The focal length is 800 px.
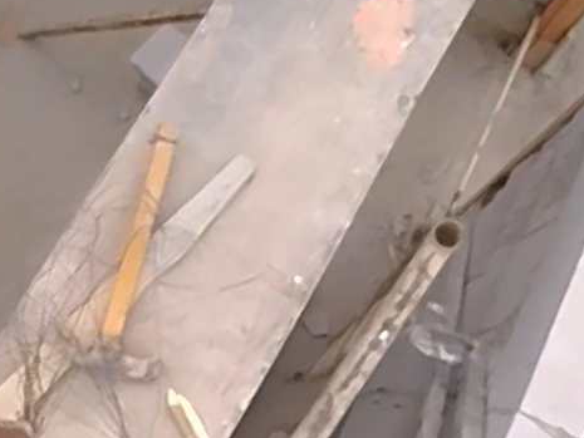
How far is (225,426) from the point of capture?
94.7 cm

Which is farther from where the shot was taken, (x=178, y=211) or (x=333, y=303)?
(x=333, y=303)

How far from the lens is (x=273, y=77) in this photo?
3.482 ft

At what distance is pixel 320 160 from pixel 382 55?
17.1 cm

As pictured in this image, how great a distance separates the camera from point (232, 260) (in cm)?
99.7

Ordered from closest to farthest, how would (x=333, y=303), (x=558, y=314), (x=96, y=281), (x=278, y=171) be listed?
(x=96, y=281) < (x=278, y=171) < (x=558, y=314) < (x=333, y=303)

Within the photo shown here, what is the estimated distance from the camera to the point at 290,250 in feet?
3.300

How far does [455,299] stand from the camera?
1868mm

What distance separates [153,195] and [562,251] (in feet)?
2.336

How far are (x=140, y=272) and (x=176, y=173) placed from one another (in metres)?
0.141

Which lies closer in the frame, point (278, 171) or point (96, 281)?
point (96, 281)

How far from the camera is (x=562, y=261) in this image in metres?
1.290

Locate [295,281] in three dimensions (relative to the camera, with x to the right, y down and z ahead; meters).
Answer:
(0.004, 0.078, 0.984)

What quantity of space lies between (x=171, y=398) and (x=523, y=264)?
0.830 metres

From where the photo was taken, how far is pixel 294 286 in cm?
98.4

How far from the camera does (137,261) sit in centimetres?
94.1

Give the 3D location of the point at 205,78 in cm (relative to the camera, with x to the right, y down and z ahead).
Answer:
(-11.6, -18.8, 105.7)

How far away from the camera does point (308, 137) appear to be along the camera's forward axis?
1.036m

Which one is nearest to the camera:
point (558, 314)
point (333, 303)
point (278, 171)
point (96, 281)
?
point (96, 281)

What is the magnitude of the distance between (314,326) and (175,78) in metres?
1.968

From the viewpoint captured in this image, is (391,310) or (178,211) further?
(391,310)

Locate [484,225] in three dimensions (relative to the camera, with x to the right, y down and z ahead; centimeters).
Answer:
(49.5, 1.6, 206.4)

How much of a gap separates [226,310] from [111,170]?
0.231 metres
